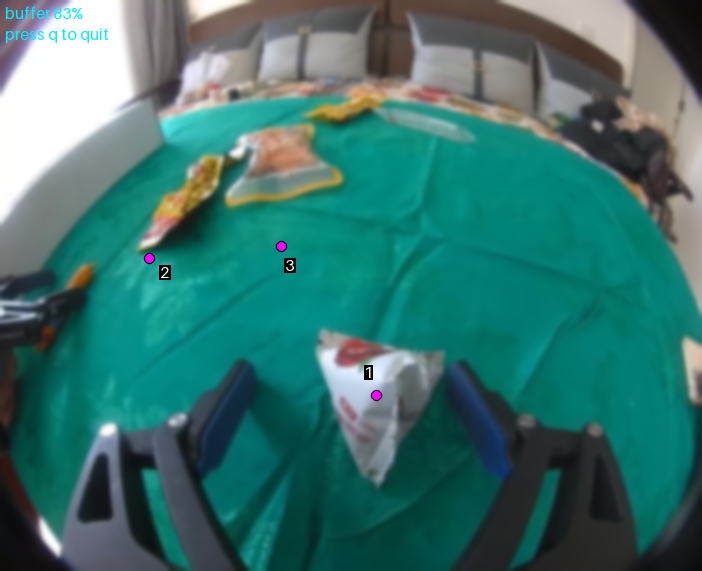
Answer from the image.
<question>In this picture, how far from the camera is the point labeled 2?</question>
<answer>Approx. 16.5 centimeters.</answer>
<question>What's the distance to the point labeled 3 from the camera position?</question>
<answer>Approx. 16.5 centimeters.</answer>
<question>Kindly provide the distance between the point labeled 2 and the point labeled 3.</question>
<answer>Approx. 10.9 centimeters.</answer>
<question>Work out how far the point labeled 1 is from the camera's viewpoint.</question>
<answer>Approx. 7.4 centimeters.</answer>
